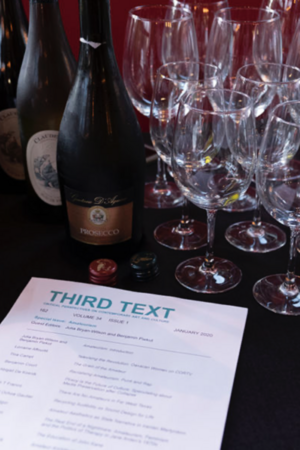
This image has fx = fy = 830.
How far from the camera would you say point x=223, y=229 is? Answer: It's roughly 92.4 cm from the lens.
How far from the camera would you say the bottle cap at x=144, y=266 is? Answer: It's roughly 82.3 cm from the lens.
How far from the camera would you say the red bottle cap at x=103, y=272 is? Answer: It's roughly 81.7 cm from the lens.
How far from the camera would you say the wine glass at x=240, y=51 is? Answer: It's roughly 93.6 cm from the lens.
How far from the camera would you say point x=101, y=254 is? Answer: It's roughly 85.7 cm from the lens.
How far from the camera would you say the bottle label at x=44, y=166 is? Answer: It's roughly 90.0 cm from the lens.
